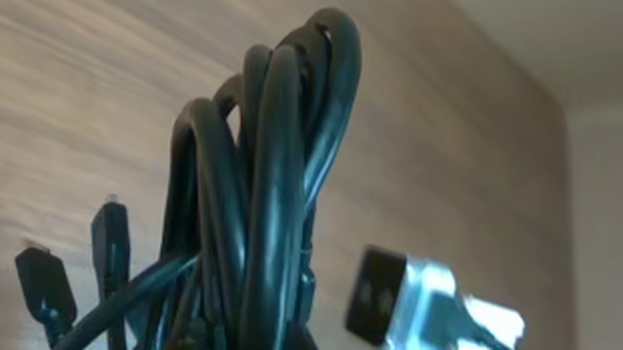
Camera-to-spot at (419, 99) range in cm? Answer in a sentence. Seen from the camera, the spot at (419, 99) lies at a depth of 69.3 centimeters.
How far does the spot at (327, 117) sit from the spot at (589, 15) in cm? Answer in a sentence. Taking depth into account, the spot at (589, 15) and the spot at (327, 117) are 77.6 centimeters apart.
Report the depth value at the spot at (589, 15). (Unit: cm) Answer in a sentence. From the lens, the spot at (589, 15) is about 79.0 centimeters away.
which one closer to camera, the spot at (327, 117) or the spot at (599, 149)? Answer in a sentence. Of the two, the spot at (327, 117) and the spot at (599, 149), the one nearest the camera is the spot at (327, 117).
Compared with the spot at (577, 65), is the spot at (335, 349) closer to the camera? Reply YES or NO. YES
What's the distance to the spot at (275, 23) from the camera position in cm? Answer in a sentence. The picture puts the spot at (275, 23) at a depth of 53.0 centimeters.
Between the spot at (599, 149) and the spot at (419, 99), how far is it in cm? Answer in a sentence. The 3D distance between the spot at (419, 99) and the spot at (599, 149) comes to 43.5 centimeters.
